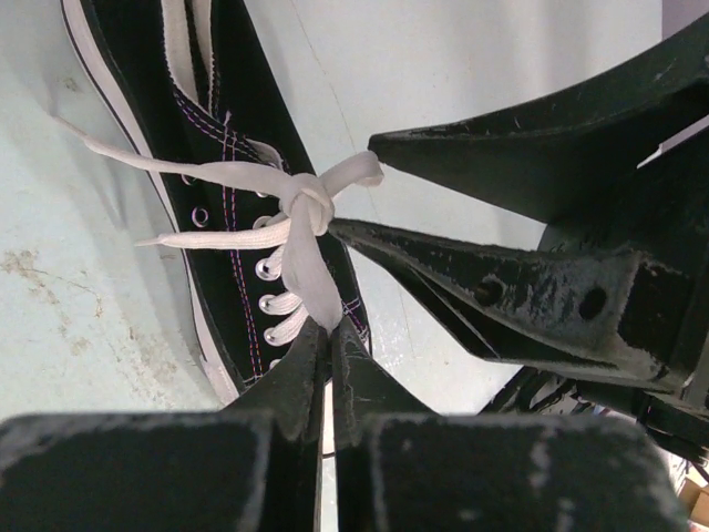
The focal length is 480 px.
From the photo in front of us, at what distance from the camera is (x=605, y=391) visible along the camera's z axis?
0.45m

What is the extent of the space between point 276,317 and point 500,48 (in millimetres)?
261

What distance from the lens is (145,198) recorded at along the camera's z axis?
20.0 centimetres

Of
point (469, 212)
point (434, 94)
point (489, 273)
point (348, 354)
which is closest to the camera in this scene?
point (348, 354)

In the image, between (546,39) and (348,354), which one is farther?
(546,39)

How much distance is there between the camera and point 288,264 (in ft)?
0.55

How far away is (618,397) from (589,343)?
408 mm

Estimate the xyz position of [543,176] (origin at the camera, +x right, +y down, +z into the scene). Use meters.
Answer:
(0.063, -0.030, 0.161)

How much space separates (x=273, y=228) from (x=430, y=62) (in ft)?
0.60

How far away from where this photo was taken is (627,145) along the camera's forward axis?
0.432 ft

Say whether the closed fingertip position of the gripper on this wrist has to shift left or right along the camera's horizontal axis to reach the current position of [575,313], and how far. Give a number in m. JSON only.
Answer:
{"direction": "right", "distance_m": 0.056}

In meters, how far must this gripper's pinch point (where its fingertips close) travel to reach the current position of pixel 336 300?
0.008

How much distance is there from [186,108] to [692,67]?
0.14m

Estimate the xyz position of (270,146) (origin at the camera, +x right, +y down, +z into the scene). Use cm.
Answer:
(-3.2, -4.5, 17.9)

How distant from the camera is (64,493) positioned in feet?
0.10

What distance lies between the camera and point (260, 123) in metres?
0.19

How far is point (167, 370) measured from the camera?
0.22 metres

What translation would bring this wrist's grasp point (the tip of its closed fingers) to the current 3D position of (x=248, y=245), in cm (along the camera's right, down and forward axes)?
(-3.2, -2.6, 2.8)

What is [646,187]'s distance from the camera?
5.16 inches

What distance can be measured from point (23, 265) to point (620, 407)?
47.4 cm

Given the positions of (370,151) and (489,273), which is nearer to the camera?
(489,273)

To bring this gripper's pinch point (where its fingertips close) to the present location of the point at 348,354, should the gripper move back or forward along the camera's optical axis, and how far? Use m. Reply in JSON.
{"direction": "back", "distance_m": 0.042}

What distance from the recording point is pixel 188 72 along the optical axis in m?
0.16

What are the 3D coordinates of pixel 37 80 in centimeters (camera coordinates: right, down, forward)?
(-11.6, -6.8, 16.8)

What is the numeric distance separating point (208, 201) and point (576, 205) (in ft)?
0.44

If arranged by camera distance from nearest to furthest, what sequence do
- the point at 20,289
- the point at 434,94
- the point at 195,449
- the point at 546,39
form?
the point at 195,449
the point at 20,289
the point at 434,94
the point at 546,39

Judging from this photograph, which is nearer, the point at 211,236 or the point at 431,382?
the point at 211,236
